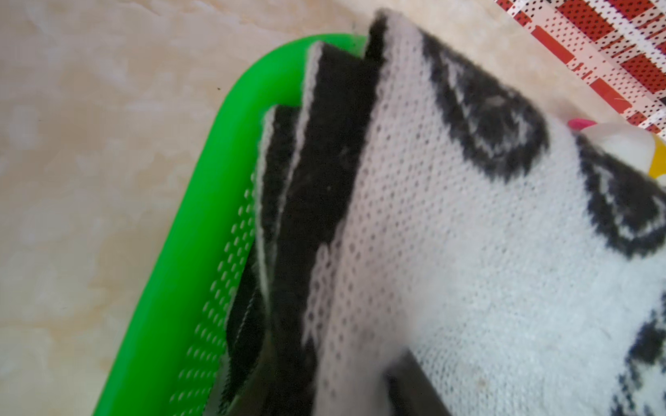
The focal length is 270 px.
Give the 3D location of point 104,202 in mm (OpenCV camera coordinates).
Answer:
(-139, -3, 166)

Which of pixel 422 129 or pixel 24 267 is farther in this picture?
pixel 24 267

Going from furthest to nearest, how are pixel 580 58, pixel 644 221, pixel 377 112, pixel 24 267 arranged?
pixel 580 58 > pixel 24 267 > pixel 644 221 > pixel 377 112

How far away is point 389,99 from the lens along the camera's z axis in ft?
0.232

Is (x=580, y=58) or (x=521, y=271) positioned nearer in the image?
(x=521, y=271)

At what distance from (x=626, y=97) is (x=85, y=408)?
0.638 meters

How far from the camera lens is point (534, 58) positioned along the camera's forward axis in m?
0.321

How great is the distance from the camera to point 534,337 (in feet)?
0.316

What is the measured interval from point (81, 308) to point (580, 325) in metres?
0.238

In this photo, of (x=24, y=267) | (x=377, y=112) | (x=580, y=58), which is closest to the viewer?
(x=377, y=112)

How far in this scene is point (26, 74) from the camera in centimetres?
16.4

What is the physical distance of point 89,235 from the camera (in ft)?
0.530

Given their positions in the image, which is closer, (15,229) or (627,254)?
(627,254)

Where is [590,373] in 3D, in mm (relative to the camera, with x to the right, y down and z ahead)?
(98, 59, 105)

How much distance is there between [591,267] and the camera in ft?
0.312

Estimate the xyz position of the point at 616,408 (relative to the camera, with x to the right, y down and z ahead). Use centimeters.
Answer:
(11.3, 7.5, 11.1)

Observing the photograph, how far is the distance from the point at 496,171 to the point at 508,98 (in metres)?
0.023

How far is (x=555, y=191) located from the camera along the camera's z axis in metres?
0.087

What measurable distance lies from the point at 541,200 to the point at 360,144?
0.204 ft

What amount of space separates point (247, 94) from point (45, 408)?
18.5 cm

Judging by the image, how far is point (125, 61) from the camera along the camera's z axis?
182mm

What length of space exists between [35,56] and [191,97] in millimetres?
89

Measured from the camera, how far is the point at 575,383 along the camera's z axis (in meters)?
0.105
